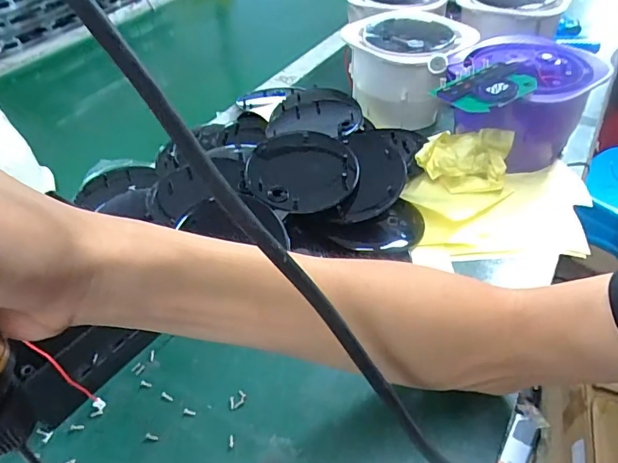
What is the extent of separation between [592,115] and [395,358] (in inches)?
19.72

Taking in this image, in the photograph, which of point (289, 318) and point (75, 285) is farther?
point (289, 318)

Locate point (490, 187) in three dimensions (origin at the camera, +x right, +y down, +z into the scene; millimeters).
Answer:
(180, -44, 456)

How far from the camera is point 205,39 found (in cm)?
103.5

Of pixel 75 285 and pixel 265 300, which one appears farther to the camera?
pixel 265 300

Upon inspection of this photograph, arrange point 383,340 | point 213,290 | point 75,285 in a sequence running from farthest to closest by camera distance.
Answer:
1. point 383,340
2. point 213,290
3. point 75,285

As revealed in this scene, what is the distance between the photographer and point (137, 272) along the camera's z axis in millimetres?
168

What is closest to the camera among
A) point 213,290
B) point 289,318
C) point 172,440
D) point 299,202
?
point 213,290

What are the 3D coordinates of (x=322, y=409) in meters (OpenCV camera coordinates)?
(0.009, 0.123, 0.319)

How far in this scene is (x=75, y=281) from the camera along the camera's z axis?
15.3cm

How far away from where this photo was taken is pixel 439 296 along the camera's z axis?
251 mm

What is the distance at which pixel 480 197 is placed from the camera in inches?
18.02

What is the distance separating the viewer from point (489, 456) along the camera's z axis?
0.969 ft

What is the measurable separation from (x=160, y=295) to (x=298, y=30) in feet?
3.439

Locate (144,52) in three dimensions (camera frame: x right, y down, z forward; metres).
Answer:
(-0.353, -0.383, 0.985)

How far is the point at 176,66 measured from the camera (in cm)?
111.1

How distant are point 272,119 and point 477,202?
0.770 feet

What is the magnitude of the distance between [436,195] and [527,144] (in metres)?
0.108

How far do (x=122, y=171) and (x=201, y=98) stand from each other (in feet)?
2.688

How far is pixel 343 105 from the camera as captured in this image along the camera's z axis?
20.29 inches

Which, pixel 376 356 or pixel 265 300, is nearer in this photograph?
pixel 265 300

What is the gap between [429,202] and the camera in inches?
17.79

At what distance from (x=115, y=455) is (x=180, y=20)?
2.813ft
